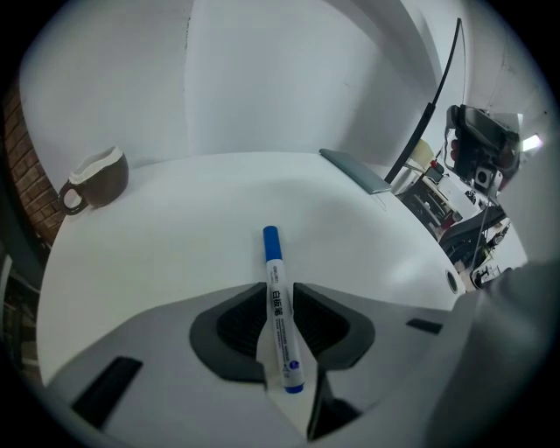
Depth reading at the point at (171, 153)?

around 21.3 centimetres

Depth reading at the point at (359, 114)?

around 52.4 centimetres

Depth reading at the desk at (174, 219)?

around 13.7 centimetres

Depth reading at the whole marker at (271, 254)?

around 12.5 centimetres

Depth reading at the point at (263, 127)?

around 42.5 centimetres

